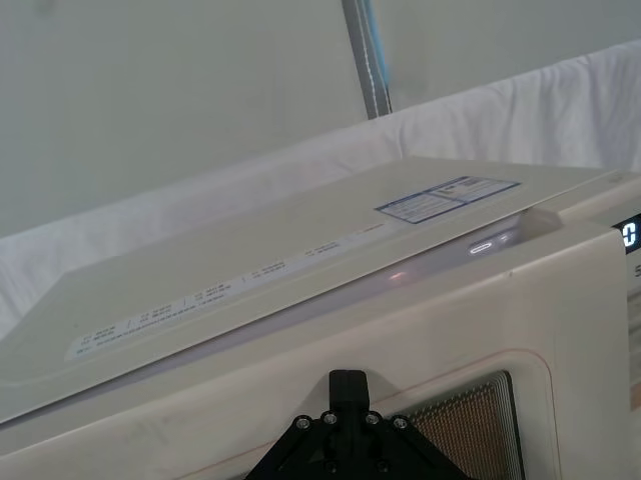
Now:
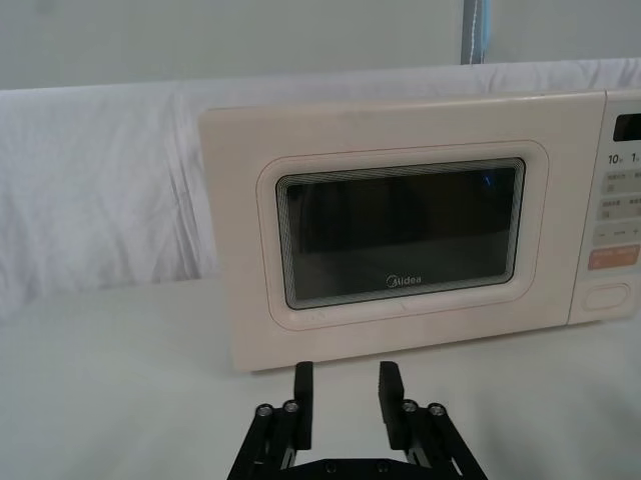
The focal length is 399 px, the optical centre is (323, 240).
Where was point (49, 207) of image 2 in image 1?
out of view
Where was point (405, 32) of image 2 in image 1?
[292, 84]
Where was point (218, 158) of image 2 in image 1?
out of view
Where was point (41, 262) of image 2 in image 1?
out of view
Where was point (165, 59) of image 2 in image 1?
[7, 184]
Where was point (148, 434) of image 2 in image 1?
out of view
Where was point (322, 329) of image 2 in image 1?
out of view
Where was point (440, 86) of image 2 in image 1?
[342, 157]
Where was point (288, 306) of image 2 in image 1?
out of view
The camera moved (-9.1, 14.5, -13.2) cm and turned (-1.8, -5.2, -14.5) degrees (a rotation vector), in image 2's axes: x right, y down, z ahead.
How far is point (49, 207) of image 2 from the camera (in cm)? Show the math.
In image 1: out of view, so can't triangulate
Depth by eye ≈ 61.6 cm
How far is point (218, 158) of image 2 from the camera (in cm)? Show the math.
In image 1: out of view, so can't triangulate
Depth by eye ≈ 29.9 cm
